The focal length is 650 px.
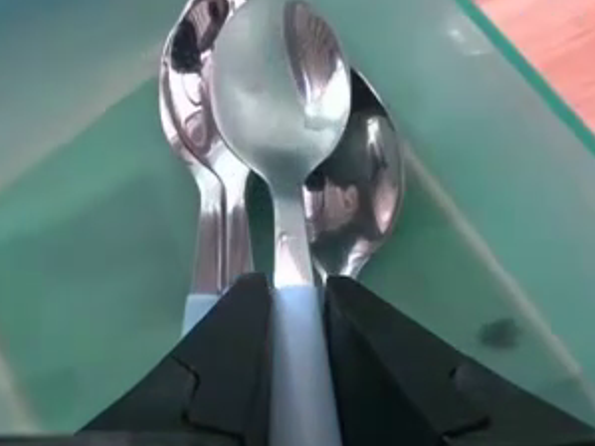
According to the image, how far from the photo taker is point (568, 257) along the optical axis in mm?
138

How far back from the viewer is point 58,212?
6.30 inches

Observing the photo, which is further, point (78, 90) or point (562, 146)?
point (78, 90)

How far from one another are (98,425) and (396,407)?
0.105ft

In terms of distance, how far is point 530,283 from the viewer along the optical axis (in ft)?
0.455

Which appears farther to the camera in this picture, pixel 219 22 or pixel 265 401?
pixel 219 22

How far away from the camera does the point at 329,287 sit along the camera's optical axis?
0.333ft

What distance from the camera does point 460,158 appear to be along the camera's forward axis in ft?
0.476

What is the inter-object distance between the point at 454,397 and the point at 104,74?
12.8 cm

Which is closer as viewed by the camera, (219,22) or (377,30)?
(219,22)

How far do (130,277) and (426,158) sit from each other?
0.075 meters

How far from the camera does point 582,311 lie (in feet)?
0.447

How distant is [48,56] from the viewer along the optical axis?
0.161 metres

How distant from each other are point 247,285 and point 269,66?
4.1 centimetres

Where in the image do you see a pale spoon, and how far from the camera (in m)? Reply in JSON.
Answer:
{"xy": [279, 104], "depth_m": 0.112}

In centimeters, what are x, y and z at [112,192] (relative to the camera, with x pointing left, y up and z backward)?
(4.7, 0.8, -15.9)

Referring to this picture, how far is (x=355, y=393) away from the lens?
0.087 meters

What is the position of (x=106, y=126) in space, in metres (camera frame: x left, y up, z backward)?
(0.050, 0.025, -0.162)
